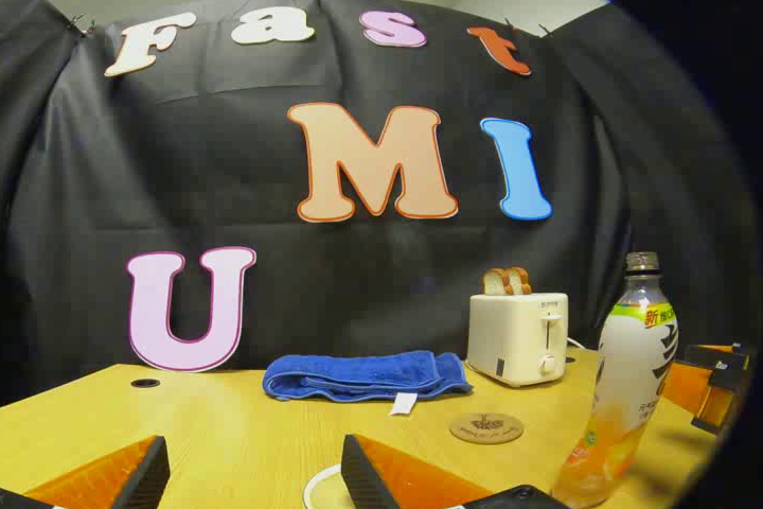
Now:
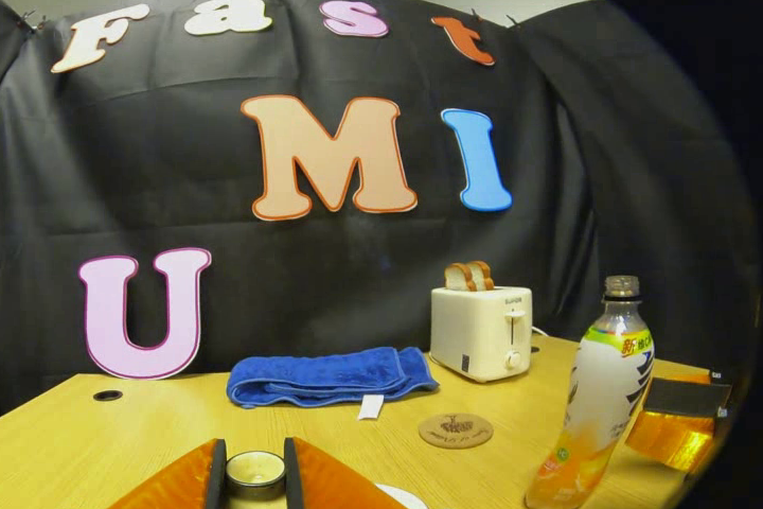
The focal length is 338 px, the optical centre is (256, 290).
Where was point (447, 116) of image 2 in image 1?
[487, 125]
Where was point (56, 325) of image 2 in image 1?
[102, 316]
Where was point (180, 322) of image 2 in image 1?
[222, 318]
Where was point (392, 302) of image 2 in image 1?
[431, 308]
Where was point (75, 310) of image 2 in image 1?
[121, 302]
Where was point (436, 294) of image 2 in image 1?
[474, 300]
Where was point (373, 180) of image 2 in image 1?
[415, 186]
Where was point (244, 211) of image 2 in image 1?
[289, 213]
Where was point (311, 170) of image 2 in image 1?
[354, 175]
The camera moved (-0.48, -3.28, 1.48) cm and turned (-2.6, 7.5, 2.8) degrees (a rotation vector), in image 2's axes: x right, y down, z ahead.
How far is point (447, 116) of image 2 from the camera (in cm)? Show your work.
Match in image 1: (487, 125)
Lens distortion: too large to triangulate
Depth by eye ≈ 62.0 cm
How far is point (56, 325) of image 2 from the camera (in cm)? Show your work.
Match in image 1: (102, 316)
Lens distortion: too large to triangulate
Depth by eye ≈ 65.9 cm
